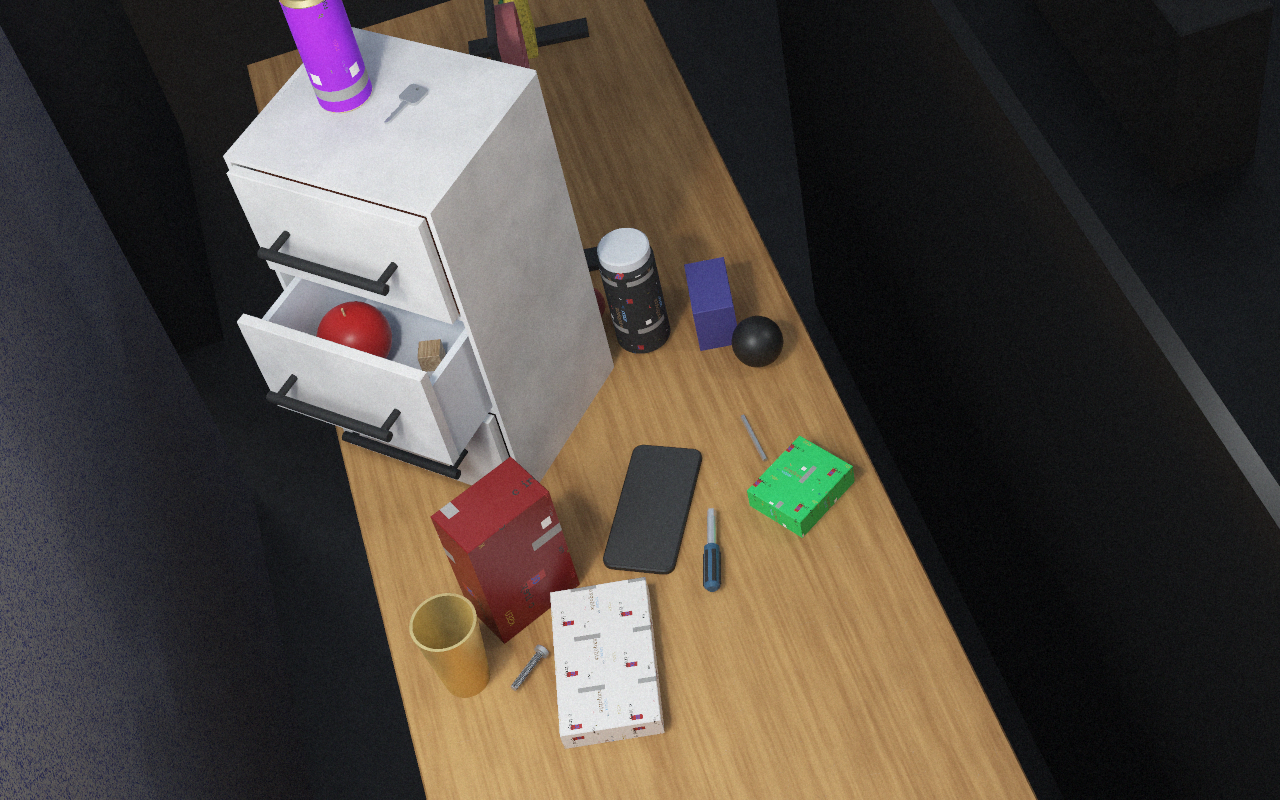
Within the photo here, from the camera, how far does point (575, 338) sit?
1.982 metres

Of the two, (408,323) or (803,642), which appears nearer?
(803,642)

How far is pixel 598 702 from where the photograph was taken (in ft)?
5.866

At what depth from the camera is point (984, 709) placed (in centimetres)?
174.7

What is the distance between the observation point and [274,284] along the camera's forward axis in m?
3.487

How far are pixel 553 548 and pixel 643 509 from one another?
5.55 inches

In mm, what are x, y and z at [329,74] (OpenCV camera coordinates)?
(-287, -301, 1722)

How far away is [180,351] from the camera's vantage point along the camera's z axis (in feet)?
11.156

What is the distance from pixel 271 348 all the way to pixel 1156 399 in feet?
2.767

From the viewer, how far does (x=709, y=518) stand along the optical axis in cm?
191.9

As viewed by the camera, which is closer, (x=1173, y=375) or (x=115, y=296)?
(x=1173, y=375)

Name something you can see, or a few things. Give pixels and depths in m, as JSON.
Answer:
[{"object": "key", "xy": [407, 99], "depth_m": 1.756}]

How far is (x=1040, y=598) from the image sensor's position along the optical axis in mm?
2347

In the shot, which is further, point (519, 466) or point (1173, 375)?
point (519, 466)

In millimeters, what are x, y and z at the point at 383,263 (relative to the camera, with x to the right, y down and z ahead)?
(-239, -127, 1738)

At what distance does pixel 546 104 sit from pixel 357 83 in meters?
0.663

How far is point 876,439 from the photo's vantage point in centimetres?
303.7

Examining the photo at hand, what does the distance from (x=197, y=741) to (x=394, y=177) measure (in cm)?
81.0
